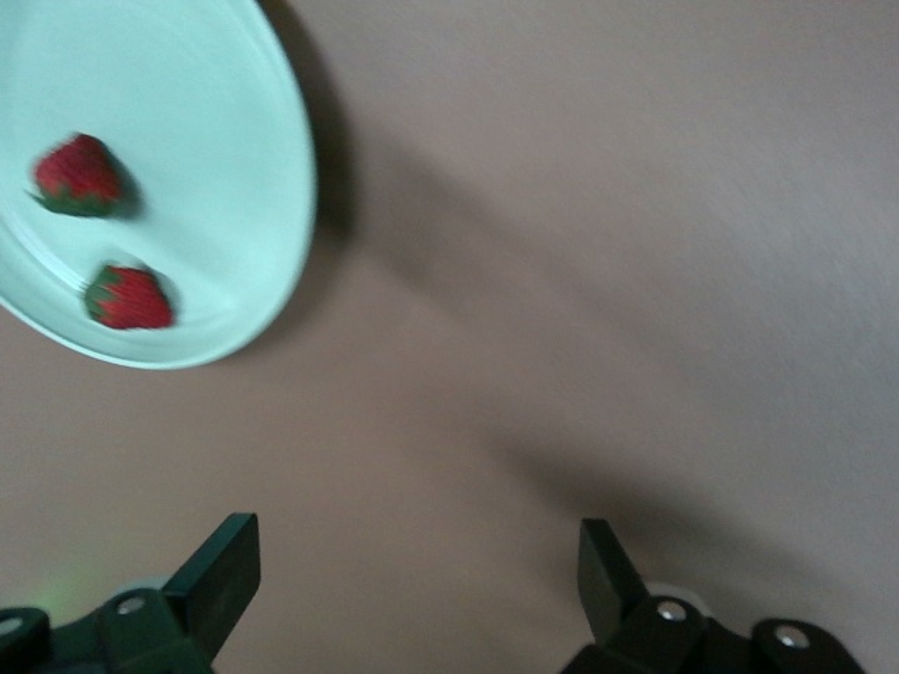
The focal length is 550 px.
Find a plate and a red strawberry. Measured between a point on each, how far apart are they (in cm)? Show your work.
Plate: at (186, 84), depth ≈ 22.7 cm
Red strawberry: at (122, 298), depth ≈ 25.0 cm
Offset in the image plane ≈ 9.7 cm
Depth offset = 25.0 − 22.7 = 2.3 cm
Total distance = √(offset in the image plane² + depth offset²) = √(9.7² + 2.3²) = 10.0 cm
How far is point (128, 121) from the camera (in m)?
0.239
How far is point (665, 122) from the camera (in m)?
0.208
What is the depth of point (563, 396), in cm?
26.4
